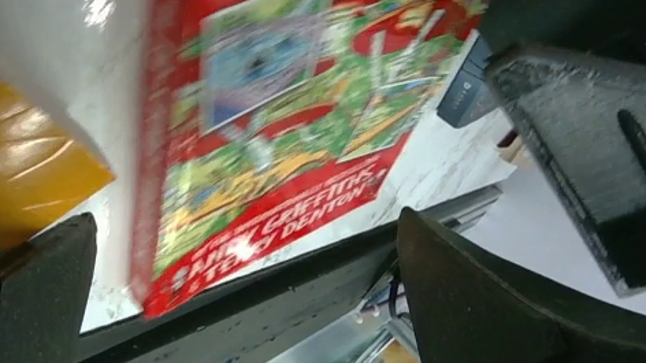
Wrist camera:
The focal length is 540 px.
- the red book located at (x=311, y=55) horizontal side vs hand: Right.
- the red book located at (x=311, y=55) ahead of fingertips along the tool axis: 3.3 cm.
